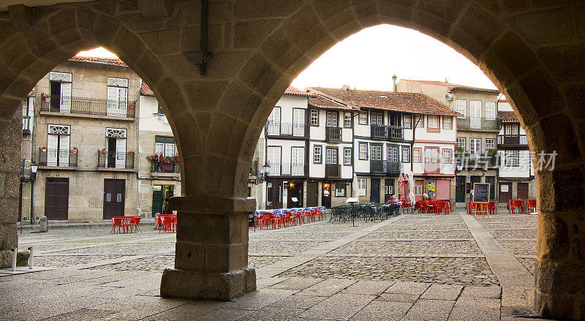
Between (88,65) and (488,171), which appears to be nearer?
(88,65)

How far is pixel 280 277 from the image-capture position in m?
6.09

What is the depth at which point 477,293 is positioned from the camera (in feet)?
16.0

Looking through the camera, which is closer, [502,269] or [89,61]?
[502,269]

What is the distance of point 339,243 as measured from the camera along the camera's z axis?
36.0 feet

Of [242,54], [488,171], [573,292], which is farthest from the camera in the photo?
[488,171]

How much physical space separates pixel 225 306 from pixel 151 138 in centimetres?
2309

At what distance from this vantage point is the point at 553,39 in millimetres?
3703

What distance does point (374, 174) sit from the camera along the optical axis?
33.6 meters

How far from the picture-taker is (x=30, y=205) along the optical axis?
78.3 ft

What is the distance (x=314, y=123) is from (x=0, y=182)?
86.2 ft

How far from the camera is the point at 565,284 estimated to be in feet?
12.0

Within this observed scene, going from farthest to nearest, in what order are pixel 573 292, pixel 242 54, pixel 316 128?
1. pixel 316 128
2. pixel 242 54
3. pixel 573 292

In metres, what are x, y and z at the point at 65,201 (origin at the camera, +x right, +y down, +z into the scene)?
(-10.31, 1.86, 24.64)

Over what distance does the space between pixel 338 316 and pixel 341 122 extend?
2923cm

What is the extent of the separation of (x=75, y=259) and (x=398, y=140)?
28124mm

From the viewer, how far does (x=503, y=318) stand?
12.4ft

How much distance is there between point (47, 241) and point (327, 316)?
12222mm

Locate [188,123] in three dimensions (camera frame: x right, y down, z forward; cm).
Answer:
(-91, -32, 473)

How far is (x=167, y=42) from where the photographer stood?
187 inches

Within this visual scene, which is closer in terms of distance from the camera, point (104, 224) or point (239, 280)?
point (239, 280)

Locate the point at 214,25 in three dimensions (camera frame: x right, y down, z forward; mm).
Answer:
(-667, -1152, 4648)

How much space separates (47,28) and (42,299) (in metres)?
2.46
